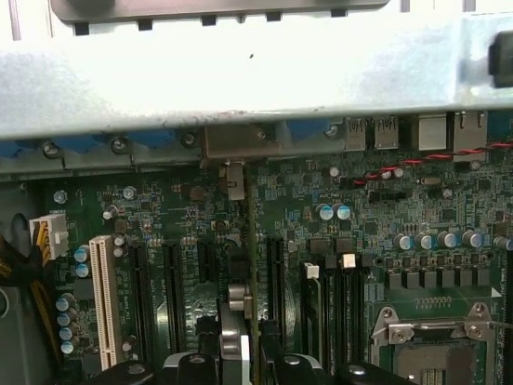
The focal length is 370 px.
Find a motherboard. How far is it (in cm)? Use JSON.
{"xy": [379, 245], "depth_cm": 21.7}
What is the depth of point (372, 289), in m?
0.220
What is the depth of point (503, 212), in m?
0.214
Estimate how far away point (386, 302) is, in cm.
22.1
